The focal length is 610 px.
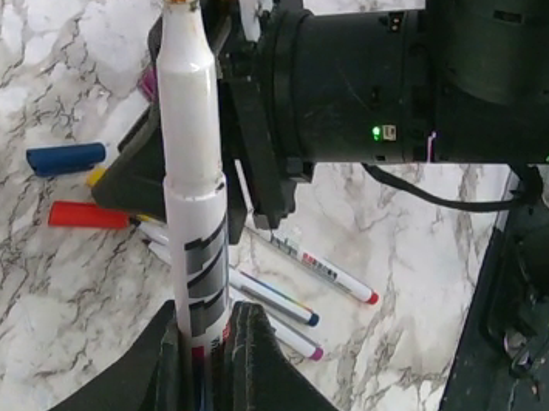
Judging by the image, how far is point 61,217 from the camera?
0.300 m

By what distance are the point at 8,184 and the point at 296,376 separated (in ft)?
0.816

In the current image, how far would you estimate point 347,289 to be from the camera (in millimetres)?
411

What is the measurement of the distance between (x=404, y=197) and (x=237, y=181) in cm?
26.0

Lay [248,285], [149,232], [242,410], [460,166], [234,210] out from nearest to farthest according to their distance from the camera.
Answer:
[242,410] → [234,210] → [149,232] → [248,285] → [460,166]

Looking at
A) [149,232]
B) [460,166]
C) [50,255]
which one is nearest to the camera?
[50,255]

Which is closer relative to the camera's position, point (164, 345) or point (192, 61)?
point (192, 61)

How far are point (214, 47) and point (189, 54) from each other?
0.392 ft

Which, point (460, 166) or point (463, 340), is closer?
point (463, 340)

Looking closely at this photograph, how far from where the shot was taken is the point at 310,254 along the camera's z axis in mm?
398

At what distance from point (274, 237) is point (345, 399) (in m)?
0.113

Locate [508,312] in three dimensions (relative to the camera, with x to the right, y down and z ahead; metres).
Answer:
(0.193, 0.089, 0.508)

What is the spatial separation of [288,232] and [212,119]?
314 mm

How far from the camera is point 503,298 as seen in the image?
0.509 metres

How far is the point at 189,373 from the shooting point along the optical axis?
0.315ft

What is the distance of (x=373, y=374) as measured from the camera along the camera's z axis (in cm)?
40.5

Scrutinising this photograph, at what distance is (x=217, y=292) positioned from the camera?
108 mm

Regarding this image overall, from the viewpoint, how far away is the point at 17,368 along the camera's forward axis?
0.273 meters

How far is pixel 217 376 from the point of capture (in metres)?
0.095

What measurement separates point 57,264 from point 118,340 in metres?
0.050

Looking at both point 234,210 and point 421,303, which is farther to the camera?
point 421,303

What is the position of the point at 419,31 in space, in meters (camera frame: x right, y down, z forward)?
(0.048, -0.058, 0.210)

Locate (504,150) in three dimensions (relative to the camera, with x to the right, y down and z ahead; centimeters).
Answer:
(7.9, -1.9, 21.3)
